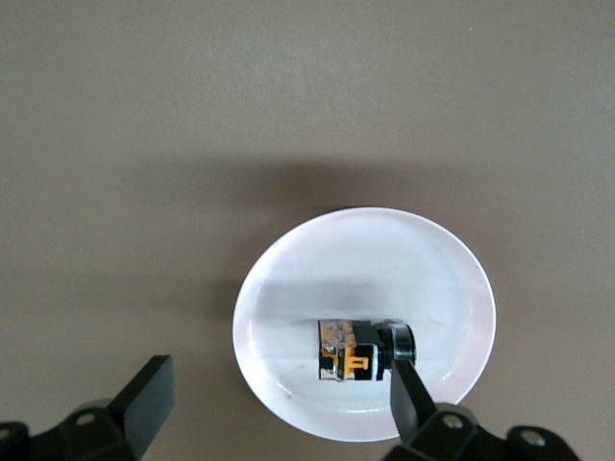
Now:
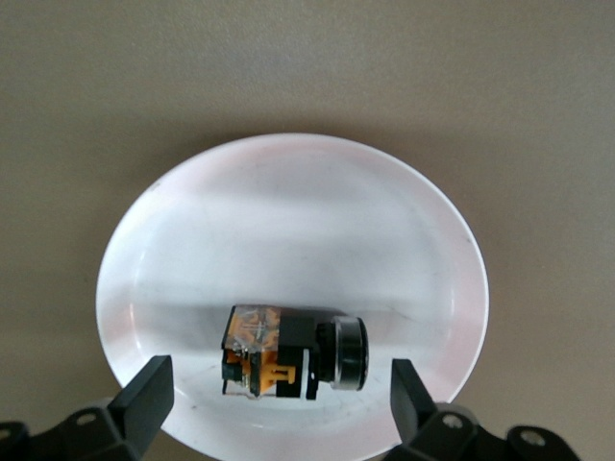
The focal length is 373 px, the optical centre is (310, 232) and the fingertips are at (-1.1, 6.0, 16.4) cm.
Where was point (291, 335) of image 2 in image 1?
[362, 337]
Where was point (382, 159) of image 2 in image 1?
[415, 219]
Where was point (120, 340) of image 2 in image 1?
[244, 347]
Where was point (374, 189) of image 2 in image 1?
[411, 237]
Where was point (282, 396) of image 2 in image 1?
[359, 379]
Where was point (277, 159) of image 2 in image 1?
[345, 222]
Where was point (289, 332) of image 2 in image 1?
[361, 335]
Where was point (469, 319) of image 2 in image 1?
[483, 322]
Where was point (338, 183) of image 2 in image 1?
[387, 234]
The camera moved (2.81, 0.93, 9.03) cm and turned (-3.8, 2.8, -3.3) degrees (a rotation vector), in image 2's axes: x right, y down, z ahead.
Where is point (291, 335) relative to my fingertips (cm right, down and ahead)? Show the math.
In image 1: (362, 337)
Lens distortion: small
With the camera's turn undone = (362, 337) rotated by (3.8, -2.8, 3.3) degrees = (338, 313)
Disparity in x = 338 - 291 = 47 px
Pixels from centre = 338 - 310 = 28 px
Depth = (focal length · move right - pixels from centre · move ahead) / disparity = (373 · 2.81 - 28 · 9.03) / 47 = (1048.13 - 252.84) / 47 = 795.29 / 47 = 16.9 cm
Right of the camera = (x - centre x) · depth / focal length = (291 - 310) · 16.9 / 373 = -0.9 cm
Down from the camera = (y - centre y) · depth / focal length = (335 - 232) · 16.9 / 373 = 4.7 cm
From the fingertips = (right, down, depth) - fingertips = (-0.9, 4.7, 16.9) - (-1.1, 6.0, 16.4) = (0.2, -1.3, 0.5) cm
Between the fingers? maybe
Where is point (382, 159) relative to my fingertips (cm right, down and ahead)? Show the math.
In image 1: (415, 219)
Lens distortion: small
With the camera's turn undone = (415, 219) rotated by (3.8, -2.8, 3.3) degrees = (397, 200)
Disparity in y = 200 - 159 = 41 px
Pixels from centre = 200 - 232 = -32 px
Depth = (focal length · move down - pixels from centre · move ahead) / disparity = (373 · 0.93 - (-32) · 9.03) / 41 = (346.89 - (-288.96)) / 41 = 635.85 / 41 = 15.5 cm
Right of the camera = (x - centre x) · depth / focal length = (382 - 310) · 15.5 / 373 = 3.0 cm
Down from the camera = (y - centre y) · depth / focal length = (159 - 232) · 15.5 / 373 = -3.0 cm
From the fingertips = (right, down, depth) - fingertips = (3.0, -3.0, 15.5) - (-1.1, 6.0, 16.4) = (4.1, -9.0, -0.9) cm
Between the fingers? no
